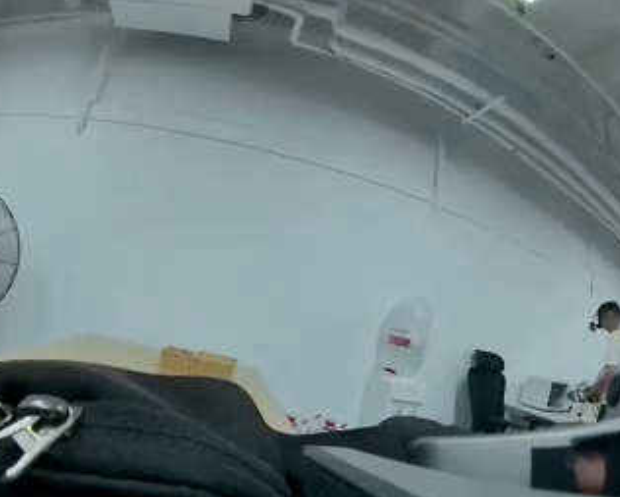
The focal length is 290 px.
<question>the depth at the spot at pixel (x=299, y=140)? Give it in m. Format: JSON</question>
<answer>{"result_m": 2.47}</answer>
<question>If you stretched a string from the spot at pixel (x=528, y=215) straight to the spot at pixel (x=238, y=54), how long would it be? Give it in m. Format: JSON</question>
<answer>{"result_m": 3.44}</answer>
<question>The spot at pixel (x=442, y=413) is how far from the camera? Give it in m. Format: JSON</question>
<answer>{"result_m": 2.32}</answer>
